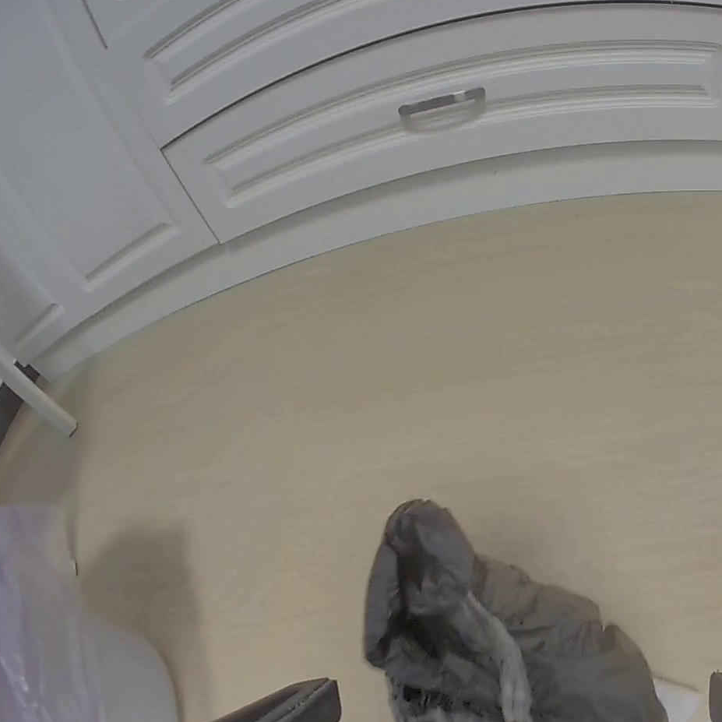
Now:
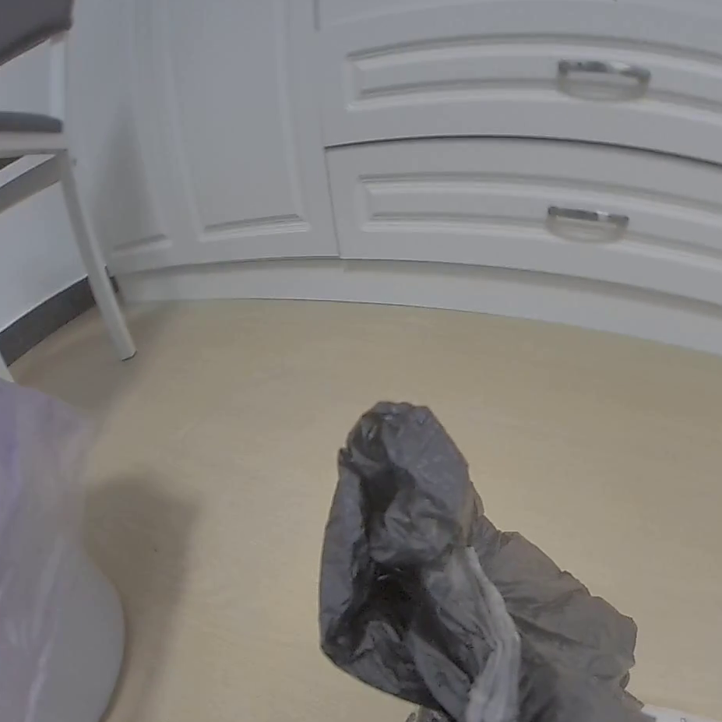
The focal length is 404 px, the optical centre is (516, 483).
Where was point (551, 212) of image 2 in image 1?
[404, 112]
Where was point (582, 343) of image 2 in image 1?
[484, 228]
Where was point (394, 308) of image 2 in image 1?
[292, 268]
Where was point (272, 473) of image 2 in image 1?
[234, 472]
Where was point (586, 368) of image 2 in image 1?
[494, 252]
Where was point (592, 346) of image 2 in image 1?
[494, 229]
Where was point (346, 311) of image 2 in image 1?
[248, 290]
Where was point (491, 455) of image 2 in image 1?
[423, 372]
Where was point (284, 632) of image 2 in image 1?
[294, 606]
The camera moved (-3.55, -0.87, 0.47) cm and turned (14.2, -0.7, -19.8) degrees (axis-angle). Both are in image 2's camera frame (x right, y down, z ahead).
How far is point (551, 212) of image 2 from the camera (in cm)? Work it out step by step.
Match in image 1: (404, 112)
Lens distortion: too large to triangulate
Estimated depth ≈ 48.5 cm
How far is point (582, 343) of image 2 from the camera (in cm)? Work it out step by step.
Match in image 1: (484, 228)
Lens distortion: too large to triangulate
Estimated depth ≈ 56.6 cm
